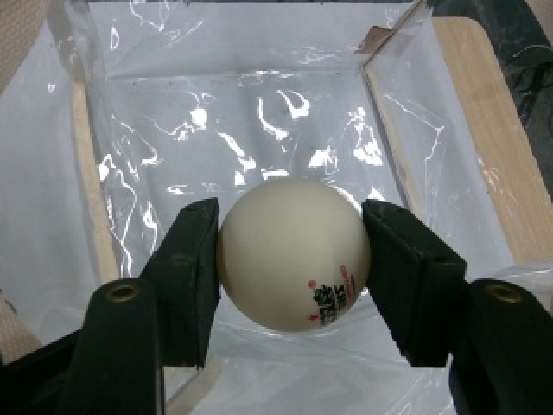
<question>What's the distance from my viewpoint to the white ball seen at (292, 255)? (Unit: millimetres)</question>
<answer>approximately 70 millimetres</answer>
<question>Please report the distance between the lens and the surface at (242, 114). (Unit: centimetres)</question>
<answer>approximately 29.6 centimetres</answer>
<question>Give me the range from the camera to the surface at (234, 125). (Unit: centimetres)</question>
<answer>approximately 29.1 centimetres</answer>
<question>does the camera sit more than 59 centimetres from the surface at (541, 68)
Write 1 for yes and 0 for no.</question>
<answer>1</answer>
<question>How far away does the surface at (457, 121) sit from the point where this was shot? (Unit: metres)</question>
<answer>approximately 0.365 metres</answer>
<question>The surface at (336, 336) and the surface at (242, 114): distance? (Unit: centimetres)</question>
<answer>approximately 18.2 centimetres</answer>
